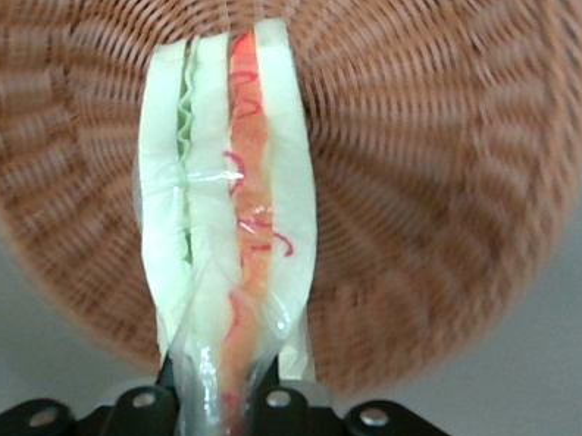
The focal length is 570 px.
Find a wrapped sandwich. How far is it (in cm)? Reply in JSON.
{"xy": [228, 193], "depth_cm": 15.7}
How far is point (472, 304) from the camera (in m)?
0.26
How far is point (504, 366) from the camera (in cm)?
32.0
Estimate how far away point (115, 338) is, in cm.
30.1
